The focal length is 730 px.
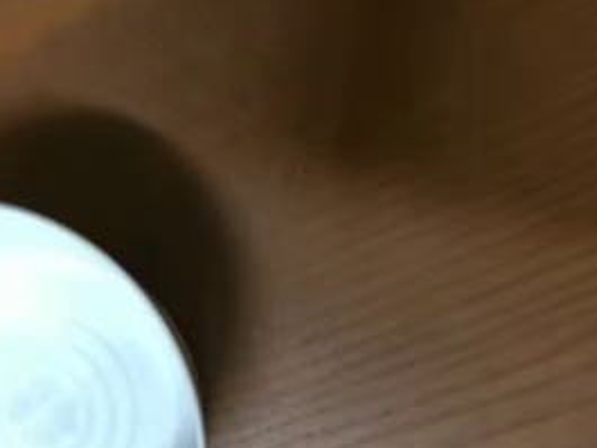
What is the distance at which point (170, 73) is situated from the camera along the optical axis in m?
0.21

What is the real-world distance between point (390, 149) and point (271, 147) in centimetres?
3.4

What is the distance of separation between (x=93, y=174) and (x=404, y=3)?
10.1 cm

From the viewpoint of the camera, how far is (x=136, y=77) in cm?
21.6

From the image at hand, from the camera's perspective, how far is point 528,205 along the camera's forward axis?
0.20 m

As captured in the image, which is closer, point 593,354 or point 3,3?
point 593,354

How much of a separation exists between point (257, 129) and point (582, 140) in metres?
0.09

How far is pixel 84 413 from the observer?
8.37 inches

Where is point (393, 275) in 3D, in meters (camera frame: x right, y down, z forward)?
(0.026, 0.015, 0.206)

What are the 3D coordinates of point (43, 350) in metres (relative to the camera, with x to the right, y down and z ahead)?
(-0.077, 0.038, 0.215)

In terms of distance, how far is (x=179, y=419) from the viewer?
20.8 centimetres

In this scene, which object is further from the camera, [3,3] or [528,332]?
[3,3]

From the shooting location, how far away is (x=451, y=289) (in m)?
0.20

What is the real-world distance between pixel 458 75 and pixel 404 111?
17 millimetres

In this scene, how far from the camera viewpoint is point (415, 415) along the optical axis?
0.20 m

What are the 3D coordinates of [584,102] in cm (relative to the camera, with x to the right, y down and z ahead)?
(7.6, -3.2, 20.2)

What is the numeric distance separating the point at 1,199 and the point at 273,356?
0.313 ft

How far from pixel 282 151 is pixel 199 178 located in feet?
0.08

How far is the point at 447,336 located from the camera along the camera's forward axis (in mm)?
203

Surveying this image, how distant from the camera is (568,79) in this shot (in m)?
0.20
